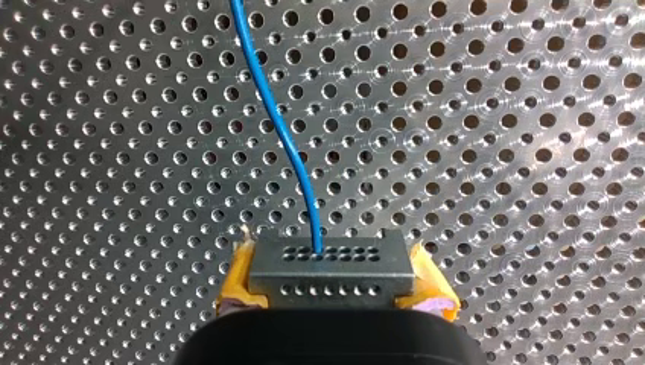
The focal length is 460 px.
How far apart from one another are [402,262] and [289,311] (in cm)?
4.3

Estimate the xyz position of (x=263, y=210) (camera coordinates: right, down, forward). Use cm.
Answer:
(-4.0, 1.0, 30.1)

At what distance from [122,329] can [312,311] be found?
31.7 centimetres

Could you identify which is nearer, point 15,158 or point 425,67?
point 425,67

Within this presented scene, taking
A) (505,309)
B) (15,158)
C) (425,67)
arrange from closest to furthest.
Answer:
(425,67), (505,309), (15,158)

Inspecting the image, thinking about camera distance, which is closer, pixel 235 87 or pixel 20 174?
pixel 235 87

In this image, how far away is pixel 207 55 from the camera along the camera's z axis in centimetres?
27.1

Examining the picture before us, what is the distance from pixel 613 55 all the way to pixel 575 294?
0.145m

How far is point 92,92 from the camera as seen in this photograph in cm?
29.1

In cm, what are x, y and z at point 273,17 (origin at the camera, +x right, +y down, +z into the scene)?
(-2.9, -10.0, 25.8)

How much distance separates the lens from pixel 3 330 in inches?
14.87

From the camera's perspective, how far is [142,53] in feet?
0.908

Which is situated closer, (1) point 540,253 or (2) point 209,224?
(1) point 540,253

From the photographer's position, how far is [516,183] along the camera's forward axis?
26.8 centimetres

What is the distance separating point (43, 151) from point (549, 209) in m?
0.328

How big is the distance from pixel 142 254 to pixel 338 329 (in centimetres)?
27.7

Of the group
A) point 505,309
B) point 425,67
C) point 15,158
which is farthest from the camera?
point 15,158

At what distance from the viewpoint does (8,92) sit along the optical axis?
300 mm

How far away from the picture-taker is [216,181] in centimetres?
29.9

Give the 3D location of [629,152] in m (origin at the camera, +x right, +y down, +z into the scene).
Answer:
(0.168, -0.023, 0.253)

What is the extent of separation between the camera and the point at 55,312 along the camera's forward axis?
14.22 inches

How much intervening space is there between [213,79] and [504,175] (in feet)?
0.596

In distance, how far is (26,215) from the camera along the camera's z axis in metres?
0.333
